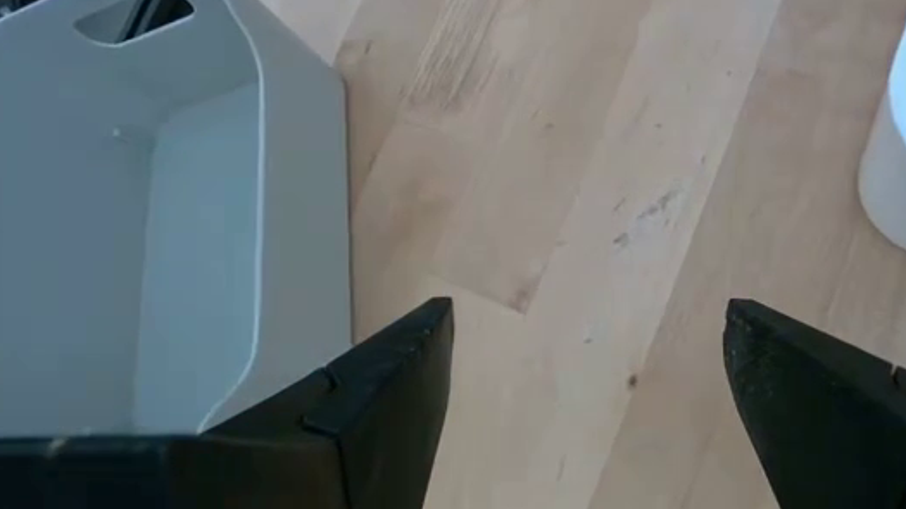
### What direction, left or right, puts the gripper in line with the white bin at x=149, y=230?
The answer is left.

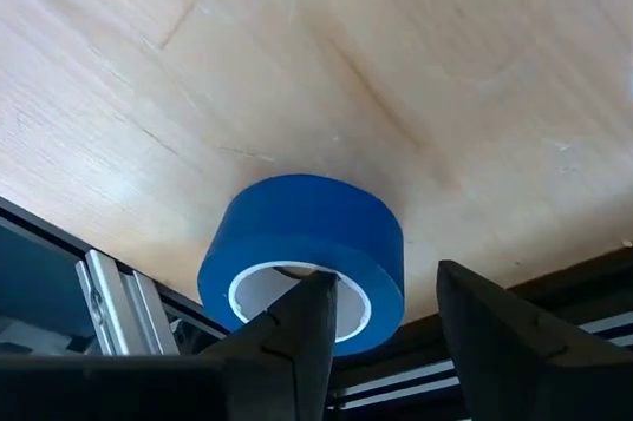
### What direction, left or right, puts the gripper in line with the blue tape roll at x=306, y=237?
The answer is left.

